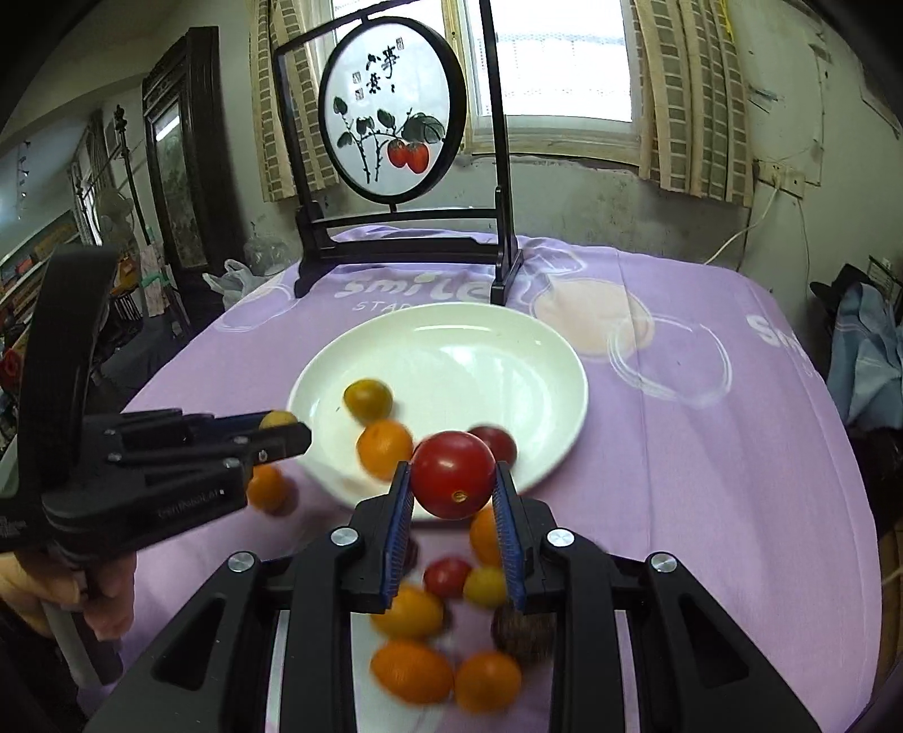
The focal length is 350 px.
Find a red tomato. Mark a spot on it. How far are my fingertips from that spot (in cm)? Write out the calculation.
Where the fingertips would meet: pixel (456, 480), depth ≈ 12.9 cm
Red tomato: pixel (451, 473), depth ≈ 10.5 cm
Forward = object depth − fingertip depth = 10.5 − 12.9 = -2.4 cm
Right of the fingertips ≈ -0.2 cm
Down from the fingertips ≈ -0.9 cm
Distance = √(forward² + right² + down²) = √((-2.4)² + (-0.2)² + (-0.9)²) = 2.6 cm
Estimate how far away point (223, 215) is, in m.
1.20
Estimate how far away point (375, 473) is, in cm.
23.5
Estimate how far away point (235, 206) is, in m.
1.25
